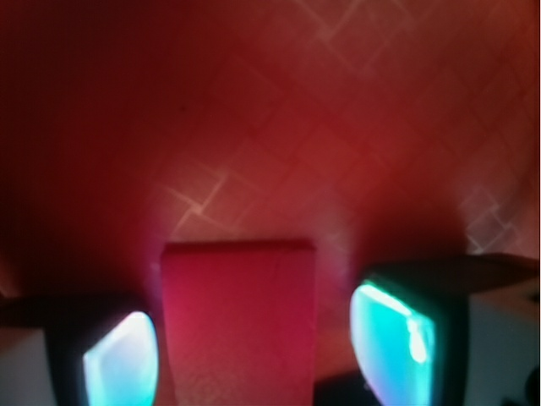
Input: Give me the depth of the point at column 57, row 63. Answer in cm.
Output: Somewhere near 5.0 cm.
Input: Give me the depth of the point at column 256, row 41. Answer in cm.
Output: Somewhere near 5.3 cm.
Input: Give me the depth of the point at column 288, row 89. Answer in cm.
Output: Somewhere near 5.6 cm.
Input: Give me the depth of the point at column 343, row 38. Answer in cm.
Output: Somewhere near 5.5 cm.
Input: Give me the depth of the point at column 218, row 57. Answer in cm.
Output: Somewhere near 5.3 cm.
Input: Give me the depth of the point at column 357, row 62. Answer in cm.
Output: Somewhere near 5.6 cm.
